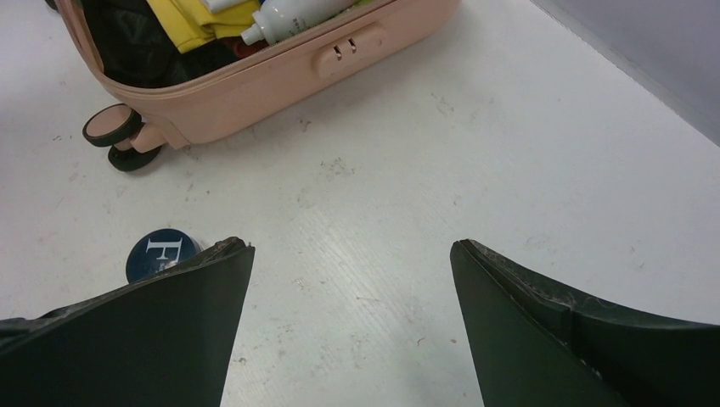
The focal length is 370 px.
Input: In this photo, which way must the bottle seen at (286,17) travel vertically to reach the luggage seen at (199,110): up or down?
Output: Down.
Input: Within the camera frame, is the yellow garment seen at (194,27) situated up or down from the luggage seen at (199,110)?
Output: Up.
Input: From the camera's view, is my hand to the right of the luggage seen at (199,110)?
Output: Yep.
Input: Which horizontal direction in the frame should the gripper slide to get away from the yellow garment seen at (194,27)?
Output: Right.
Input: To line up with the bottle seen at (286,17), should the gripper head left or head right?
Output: Left.
